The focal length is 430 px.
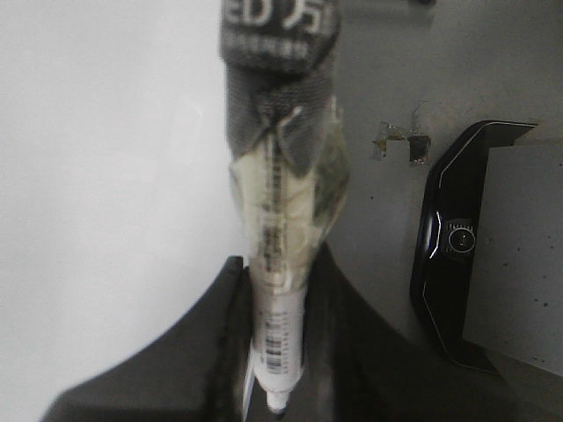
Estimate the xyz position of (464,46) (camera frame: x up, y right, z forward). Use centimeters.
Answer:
(35.6, 44.7, 106.5)

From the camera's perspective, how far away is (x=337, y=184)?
0.10 m

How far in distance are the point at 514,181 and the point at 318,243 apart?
76.6 centimetres

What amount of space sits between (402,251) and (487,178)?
0.938 feet

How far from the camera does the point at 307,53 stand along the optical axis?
80mm

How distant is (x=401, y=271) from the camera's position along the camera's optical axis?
105.3 centimetres

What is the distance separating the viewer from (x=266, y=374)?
0.12 metres

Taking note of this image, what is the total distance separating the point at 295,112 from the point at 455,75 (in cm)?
109.9

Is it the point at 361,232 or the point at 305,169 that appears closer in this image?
the point at 305,169

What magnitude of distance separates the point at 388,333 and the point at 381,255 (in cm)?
101.7

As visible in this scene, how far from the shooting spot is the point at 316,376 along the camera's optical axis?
9.8 cm

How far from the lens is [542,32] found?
3.373 ft

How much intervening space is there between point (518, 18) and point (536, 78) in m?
0.15

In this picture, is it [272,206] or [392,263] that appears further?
[392,263]

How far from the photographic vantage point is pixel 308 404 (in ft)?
0.63

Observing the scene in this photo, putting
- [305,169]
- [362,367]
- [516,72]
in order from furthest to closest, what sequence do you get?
1. [516,72]
2. [305,169]
3. [362,367]

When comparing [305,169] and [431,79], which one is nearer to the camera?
[305,169]

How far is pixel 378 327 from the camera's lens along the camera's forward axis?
8.6 cm

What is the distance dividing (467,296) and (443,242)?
11.9cm

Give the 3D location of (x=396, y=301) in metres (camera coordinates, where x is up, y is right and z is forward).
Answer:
(-0.266, 0.277, 1.051)

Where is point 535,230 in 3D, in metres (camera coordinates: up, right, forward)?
(-0.061, 0.391, 0.673)

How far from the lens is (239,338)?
9.5 centimetres

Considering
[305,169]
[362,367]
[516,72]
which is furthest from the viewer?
[516,72]
